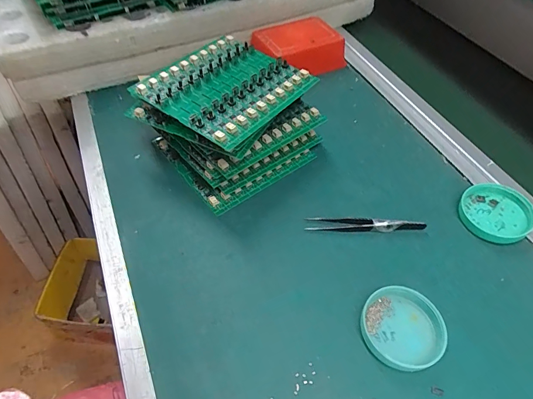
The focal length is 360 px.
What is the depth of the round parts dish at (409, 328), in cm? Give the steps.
Opposite edges: (360, 328), (447, 328)
True span across the view: about 7.0 cm
Span in the image = 447 - 360 = 87 px
Distance from the camera = focal length * true span / span in the image = 360 * 7.0 / 87 = 29.0 cm
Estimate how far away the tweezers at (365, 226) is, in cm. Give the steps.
Opposite edges: (304, 228), (426, 227)
True span across the view: about 12.2 cm
Span in the image = sqrt((426 - 304)^2 + (228 - 227)^2) = 122 px
Distance from the camera = focal length * true span / span in the image = 360 * 12.2 / 122 = 36.0 cm
